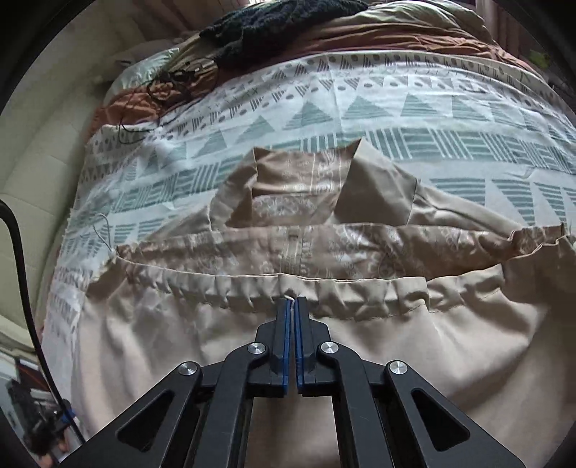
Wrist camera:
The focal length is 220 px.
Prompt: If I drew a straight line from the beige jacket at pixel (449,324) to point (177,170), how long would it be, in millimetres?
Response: 399 millimetres

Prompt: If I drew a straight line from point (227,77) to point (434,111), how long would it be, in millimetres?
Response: 485 millimetres

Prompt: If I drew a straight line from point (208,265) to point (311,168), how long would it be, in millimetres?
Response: 140 millimetres

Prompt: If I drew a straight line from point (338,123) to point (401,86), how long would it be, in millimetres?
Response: 152 millimetres

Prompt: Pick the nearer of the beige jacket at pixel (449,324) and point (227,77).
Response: The beige jacket at pixel (449,324)

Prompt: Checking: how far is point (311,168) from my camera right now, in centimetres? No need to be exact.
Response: 22 centimetres

